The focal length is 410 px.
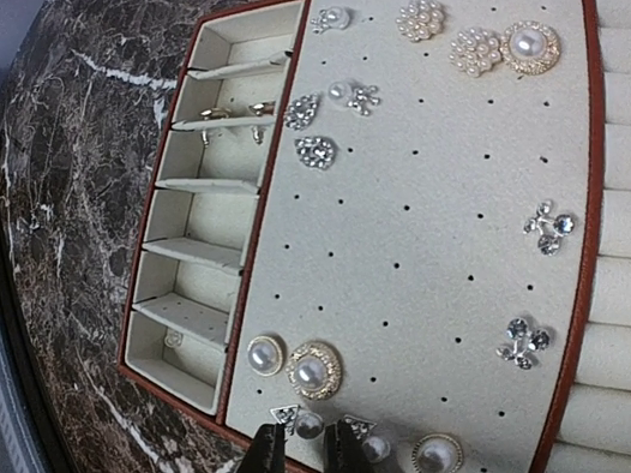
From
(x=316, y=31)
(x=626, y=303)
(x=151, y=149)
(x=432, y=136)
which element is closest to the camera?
(x=626, y=303)

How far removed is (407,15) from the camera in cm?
10.2

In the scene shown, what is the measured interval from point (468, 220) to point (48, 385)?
0.280 metres

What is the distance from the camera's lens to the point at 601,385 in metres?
0.072

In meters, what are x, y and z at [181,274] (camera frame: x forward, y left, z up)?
(0.165, 0.056, -0.016)

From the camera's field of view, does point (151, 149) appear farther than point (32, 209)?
No

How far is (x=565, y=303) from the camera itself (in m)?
0.077

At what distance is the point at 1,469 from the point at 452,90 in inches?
18.25

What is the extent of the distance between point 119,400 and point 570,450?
0.197 meters

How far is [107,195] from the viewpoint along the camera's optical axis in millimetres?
215

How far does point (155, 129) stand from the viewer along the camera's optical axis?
0.655 feet

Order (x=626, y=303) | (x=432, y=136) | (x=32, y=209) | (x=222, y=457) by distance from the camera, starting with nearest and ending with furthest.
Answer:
(x=626, y=303), (x=432, y=136), (x=222, y=457), (x=32, y=209)

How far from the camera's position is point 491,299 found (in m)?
0.086

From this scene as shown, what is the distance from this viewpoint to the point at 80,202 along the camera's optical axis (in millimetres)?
232

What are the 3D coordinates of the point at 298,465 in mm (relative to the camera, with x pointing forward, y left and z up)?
(72, 3, -45)

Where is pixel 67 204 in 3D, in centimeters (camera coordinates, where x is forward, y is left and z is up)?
(24.3, 16.7, 2.1)

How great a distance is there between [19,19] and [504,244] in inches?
26.83

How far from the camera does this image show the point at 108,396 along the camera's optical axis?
18.9 cm

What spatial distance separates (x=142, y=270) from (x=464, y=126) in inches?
4.97

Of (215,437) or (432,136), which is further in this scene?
(215,437)

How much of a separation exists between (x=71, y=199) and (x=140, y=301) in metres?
0.137

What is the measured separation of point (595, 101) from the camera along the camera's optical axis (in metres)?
0.078
